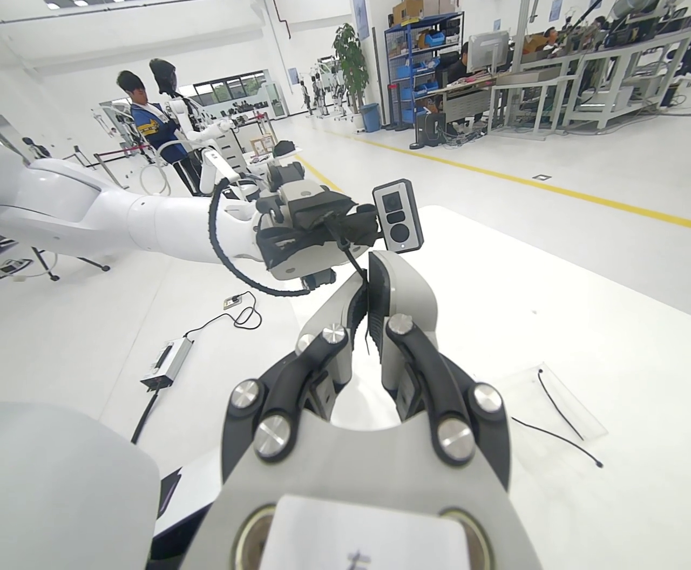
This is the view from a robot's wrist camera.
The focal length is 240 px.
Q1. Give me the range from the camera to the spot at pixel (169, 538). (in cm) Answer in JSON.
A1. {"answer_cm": 51.8}

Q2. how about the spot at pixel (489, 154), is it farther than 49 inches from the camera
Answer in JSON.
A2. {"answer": true}

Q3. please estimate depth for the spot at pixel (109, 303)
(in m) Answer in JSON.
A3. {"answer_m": 1.978}

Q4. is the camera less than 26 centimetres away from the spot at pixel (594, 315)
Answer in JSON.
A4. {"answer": false}

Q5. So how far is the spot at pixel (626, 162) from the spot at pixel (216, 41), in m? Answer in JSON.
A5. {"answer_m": 7.245}

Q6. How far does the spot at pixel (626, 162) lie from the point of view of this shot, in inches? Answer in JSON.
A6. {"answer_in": 86.9}

